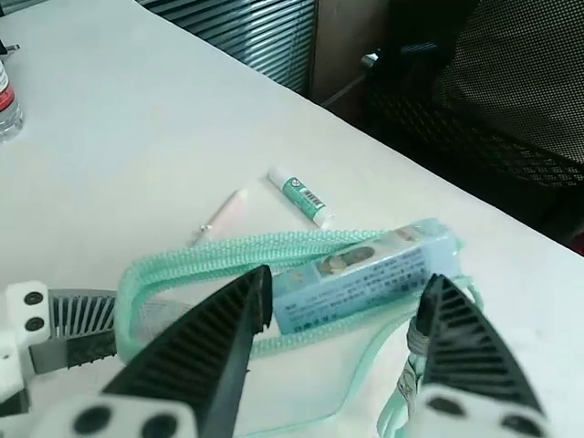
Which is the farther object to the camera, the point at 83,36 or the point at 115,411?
the point at 83,36

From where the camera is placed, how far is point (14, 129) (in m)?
0.42

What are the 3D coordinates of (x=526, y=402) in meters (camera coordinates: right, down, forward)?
(0.044, 0.035, 0.075)

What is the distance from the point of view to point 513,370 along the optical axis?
83mm

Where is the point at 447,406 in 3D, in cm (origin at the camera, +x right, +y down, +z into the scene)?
(2.8, 3.4, 7.4)

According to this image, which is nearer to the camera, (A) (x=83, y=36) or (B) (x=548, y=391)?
(B) (x=548, y=391)

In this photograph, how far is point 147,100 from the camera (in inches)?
18.57

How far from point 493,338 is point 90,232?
351 mm

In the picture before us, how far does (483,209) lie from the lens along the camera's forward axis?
16.76 inches

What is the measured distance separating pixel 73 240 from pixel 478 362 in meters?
0.35

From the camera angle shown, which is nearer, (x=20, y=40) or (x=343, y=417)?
(x=343, y=417)

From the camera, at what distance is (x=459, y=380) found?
81 mm

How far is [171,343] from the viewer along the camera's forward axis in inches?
3.74

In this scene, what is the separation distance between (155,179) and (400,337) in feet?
0.88

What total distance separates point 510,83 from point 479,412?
2.359ft

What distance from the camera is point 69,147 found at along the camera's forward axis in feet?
1.37

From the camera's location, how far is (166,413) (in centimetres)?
7.3
